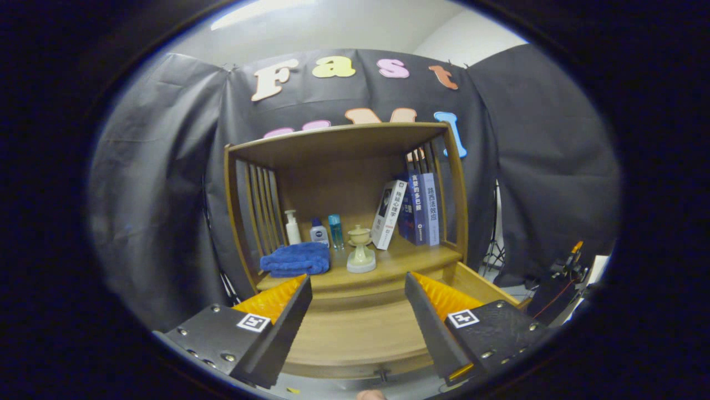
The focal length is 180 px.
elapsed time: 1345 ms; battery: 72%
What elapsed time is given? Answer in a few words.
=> 1345 ms
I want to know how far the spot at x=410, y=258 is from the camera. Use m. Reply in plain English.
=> It's about 0.467 m away.
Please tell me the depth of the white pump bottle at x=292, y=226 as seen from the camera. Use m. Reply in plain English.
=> Estimated at 0.610 m.
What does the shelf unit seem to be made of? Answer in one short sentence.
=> It seems to be made of wood.
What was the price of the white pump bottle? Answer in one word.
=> Unknown
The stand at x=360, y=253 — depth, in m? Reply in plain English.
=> 0.451 m from the camera.
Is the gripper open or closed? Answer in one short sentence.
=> The gripper is open.
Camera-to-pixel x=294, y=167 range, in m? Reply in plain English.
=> That's 0.664 m.
